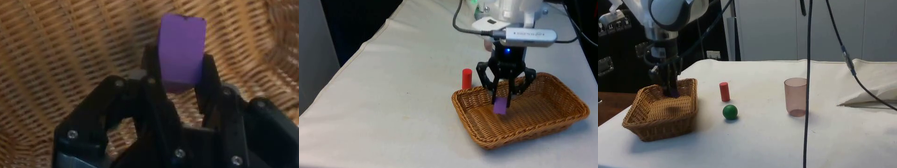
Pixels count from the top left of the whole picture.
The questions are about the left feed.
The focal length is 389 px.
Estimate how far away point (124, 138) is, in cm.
32.2
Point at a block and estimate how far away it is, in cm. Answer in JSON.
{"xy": [180, 50], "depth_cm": 21.6}
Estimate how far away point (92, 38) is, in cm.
29.6
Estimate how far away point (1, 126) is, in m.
0.34
